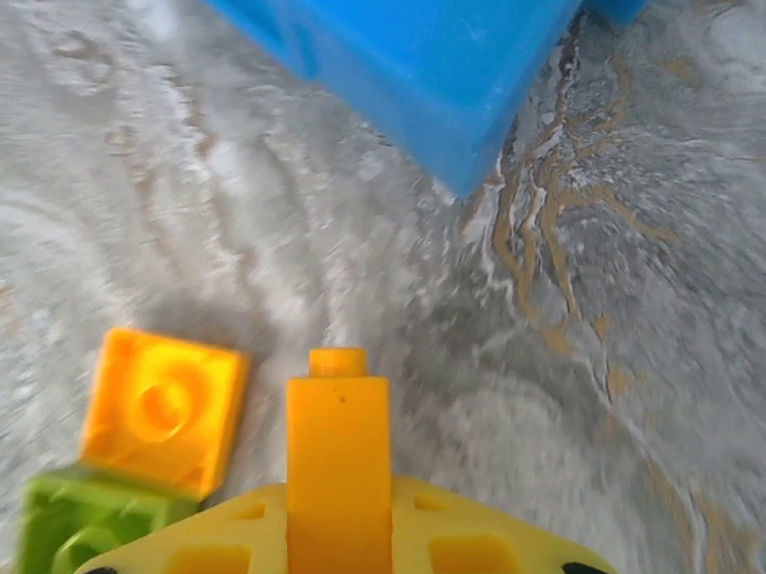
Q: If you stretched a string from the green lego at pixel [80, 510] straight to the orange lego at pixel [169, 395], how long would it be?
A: approx. 30 millimeters
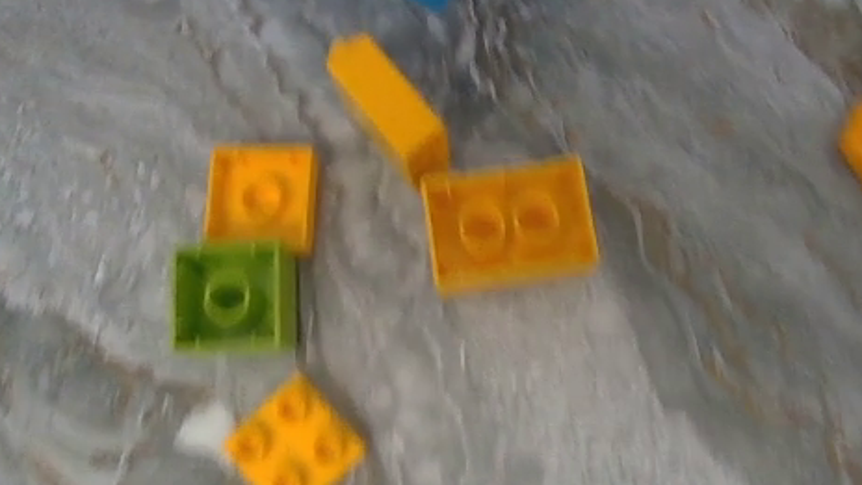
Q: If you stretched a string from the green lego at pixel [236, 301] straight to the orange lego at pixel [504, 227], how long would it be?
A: approx. 82 millimeters
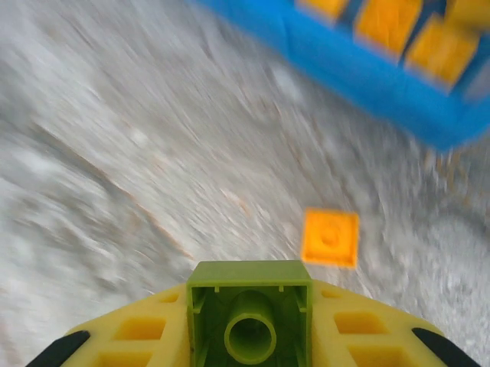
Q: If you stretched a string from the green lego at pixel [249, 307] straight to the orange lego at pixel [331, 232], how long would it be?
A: approx. 116 millimeters
